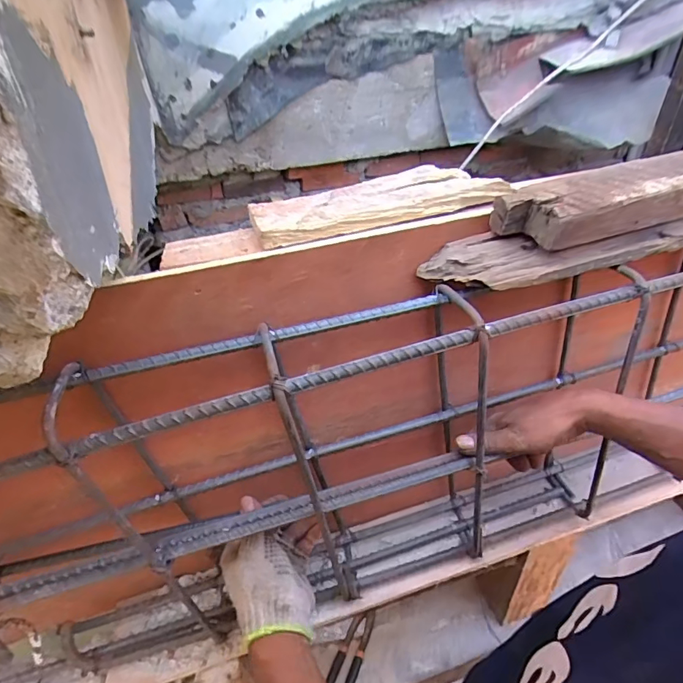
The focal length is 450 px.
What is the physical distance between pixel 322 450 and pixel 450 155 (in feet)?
3.621

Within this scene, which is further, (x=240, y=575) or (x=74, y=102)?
(x=240, y=575)

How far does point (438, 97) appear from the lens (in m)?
1.204

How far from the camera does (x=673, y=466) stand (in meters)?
0.409

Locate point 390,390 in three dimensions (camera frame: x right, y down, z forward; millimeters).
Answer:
(55, 55, 510)

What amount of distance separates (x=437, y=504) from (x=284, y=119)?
3.320ft

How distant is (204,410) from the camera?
330 millimetres

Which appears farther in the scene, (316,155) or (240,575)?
(316,155)

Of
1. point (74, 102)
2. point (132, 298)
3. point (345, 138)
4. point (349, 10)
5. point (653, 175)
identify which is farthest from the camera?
point (345, 138)

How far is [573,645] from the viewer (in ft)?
0.934

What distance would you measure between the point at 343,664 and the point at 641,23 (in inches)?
60.60

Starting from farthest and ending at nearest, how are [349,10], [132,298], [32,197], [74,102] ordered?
[349,10] → [132,298] → [74,102] → [32,197]

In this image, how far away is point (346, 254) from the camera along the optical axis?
398 millimetres

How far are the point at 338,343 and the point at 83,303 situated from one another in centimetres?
23.9

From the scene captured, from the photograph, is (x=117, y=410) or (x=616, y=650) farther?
(x=117, y=410)

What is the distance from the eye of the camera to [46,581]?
0.390 m

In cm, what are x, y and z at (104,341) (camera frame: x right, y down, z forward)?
(-19.1, 0.0, 36.6)

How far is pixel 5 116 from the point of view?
17.4cm

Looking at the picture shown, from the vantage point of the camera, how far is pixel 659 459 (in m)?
0.415

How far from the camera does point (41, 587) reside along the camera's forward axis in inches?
15.17

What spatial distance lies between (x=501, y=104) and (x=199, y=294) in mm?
1180

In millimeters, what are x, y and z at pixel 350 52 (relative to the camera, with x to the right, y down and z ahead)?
(22, -702, 1105)

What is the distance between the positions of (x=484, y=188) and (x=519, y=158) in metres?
1.125
